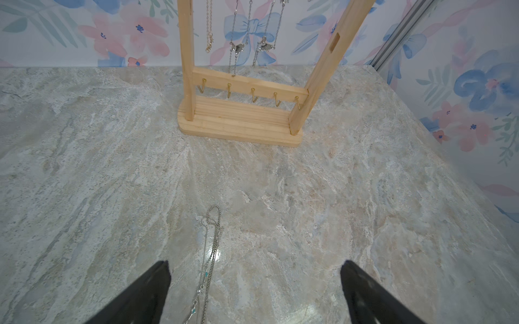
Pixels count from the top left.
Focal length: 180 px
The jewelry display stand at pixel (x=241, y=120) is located 30.3 cm from the end effector's fingertips.
